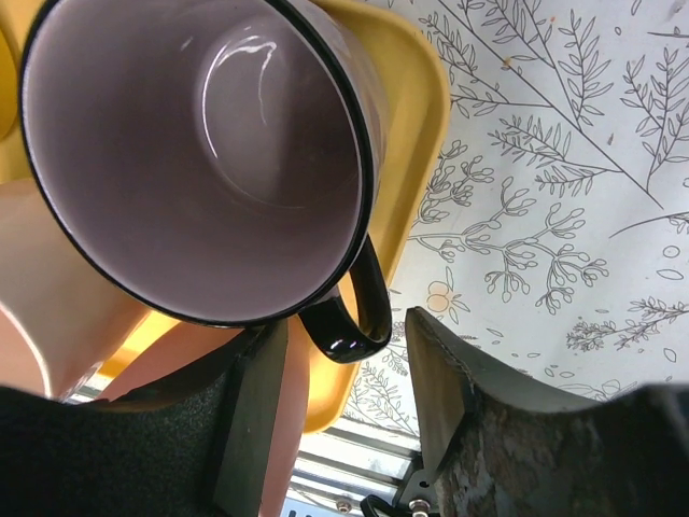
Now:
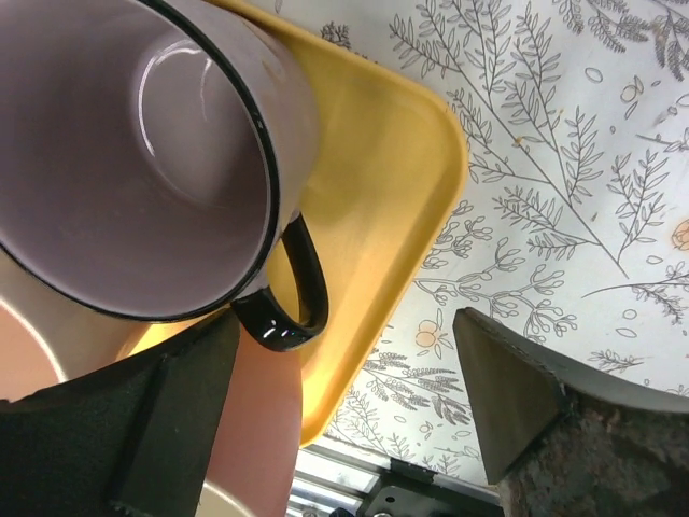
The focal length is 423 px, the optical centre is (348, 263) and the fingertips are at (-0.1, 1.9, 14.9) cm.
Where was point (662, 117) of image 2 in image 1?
[678, 6]
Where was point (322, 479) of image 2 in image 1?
[352, 466]
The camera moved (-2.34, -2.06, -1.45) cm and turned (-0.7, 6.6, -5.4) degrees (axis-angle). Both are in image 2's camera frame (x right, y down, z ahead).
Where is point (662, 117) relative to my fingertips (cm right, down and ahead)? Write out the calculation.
Match in image 1: (678, 6)
Lens distortion: small
Corrected for the turn = (678, 6) rotated by (0.7, -6.6, 5.4) degrees = (628, 48)
Shift in y = 48 - 117 = -69 px
Pixels from centre = 48 - 263 = -215 px
Depth = (focal length * move down - pixels from centre * move ahead) / shift = (423 * (-2.06) - (-215) * (-1.45)) / (-69) = (-871.38 - 311.75) / (-69) = -1183.13 / (-69) = 17.1 cm
Right of the camera ~ 12.9 cm
Down from the camera ~ -6.0 cm
Offset = (right, down, depth) - fingertips = (12.9, -6.0, 17.1) - (-0.1, 1.9, 14.9) = (13.0, -7.9, 2.2) cm
Is that point where the fingertips would close? no
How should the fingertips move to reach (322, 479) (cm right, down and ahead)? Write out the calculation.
Match in image 1: (352, 466)
Lens distortion: small
Corrected for the turn = (352, 466) rotated by (0.7, -6.6, 5.4) degrees = (284, 458)
Shift in x = 284 - 322 = -38 px
Pixels from centre = 284 - 348 = -64 px
Depth = (focal length * move right - pixels from centre * move ahead) / shift = (423 * (-2.34) - (-64) * (-1.45)) / (-38) = (-989.82 - 92.8) / (-38) = -1082.62 / (-38) = 28.5 cm
Right of the camera ~ -1.8 cm
Down from the camera ~ 14.8 cm
Offset = (right, down, depth) - fingertips = (-1.8, 14.8, 28.5) - (-0.1, 1.9, 14.9) = (-1.7, 12.9, 13.6) cm
Is that point where the fingertips would close? no
